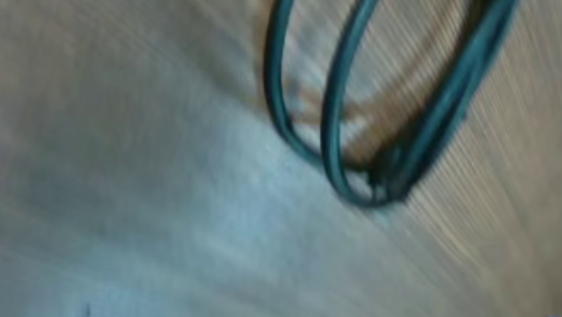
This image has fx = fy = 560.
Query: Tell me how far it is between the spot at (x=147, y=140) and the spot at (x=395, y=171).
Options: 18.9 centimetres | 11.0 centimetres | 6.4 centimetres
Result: 11.0 centimetres
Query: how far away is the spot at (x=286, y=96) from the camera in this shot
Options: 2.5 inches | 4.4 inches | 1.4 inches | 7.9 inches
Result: 7.9 inches
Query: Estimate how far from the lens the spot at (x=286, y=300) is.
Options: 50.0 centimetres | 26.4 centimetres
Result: 26.4 centimetres
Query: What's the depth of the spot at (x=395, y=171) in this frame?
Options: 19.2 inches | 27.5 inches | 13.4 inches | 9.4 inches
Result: 9.4 inches
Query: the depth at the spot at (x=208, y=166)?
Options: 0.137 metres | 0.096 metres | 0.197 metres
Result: 0.197 metres
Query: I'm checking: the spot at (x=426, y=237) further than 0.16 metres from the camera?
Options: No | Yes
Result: Yes
